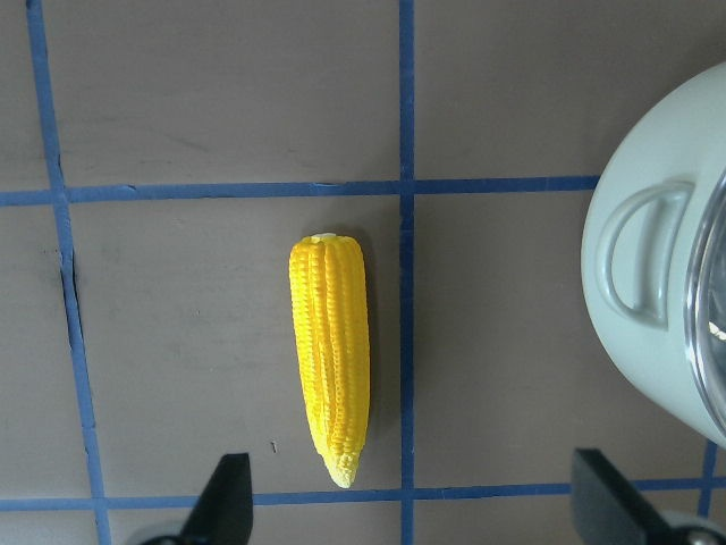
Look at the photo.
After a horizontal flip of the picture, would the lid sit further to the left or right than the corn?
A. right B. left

B. left

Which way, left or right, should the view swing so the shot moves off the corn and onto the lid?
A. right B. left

A. right

